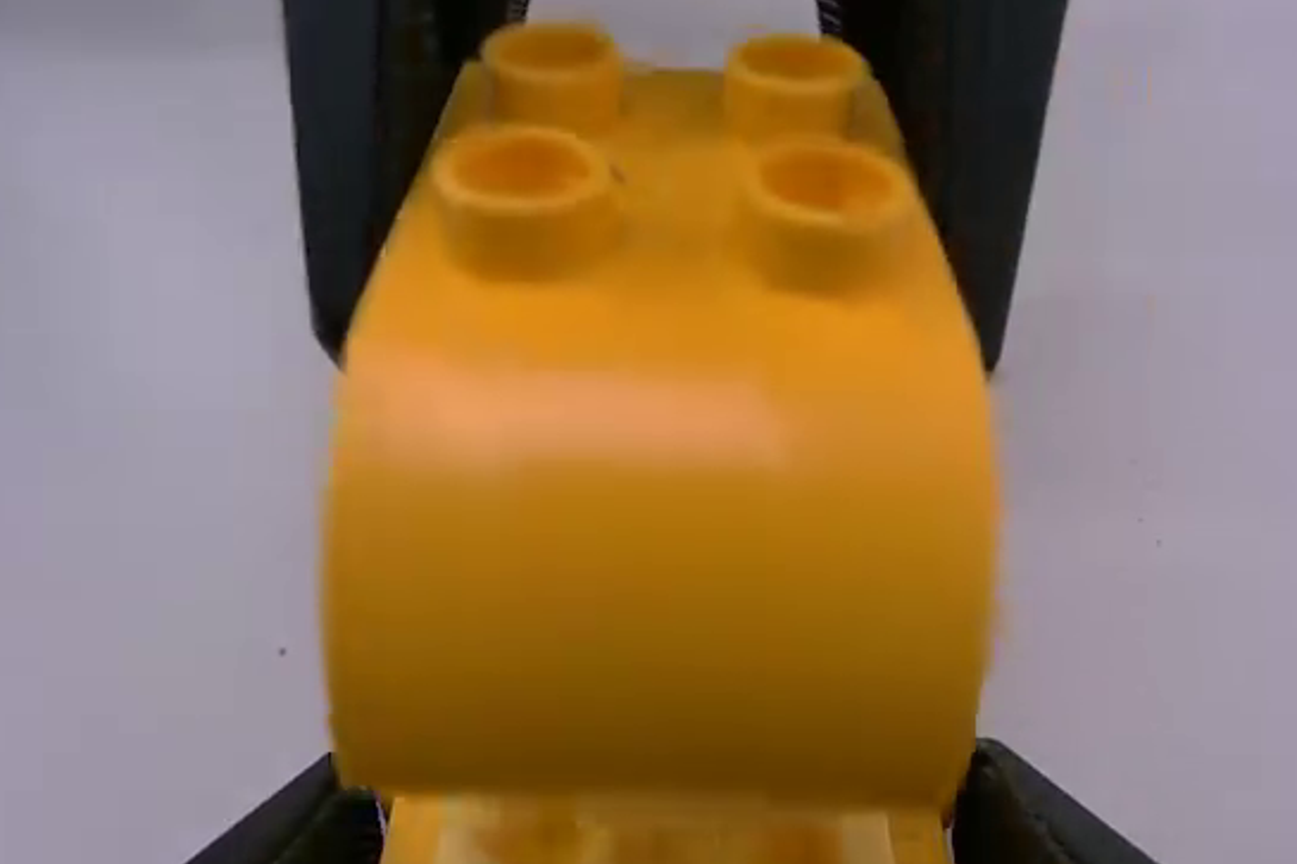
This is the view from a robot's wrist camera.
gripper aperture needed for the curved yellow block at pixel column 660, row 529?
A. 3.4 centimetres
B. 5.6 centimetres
A.
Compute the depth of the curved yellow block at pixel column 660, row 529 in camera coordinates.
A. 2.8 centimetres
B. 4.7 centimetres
B.
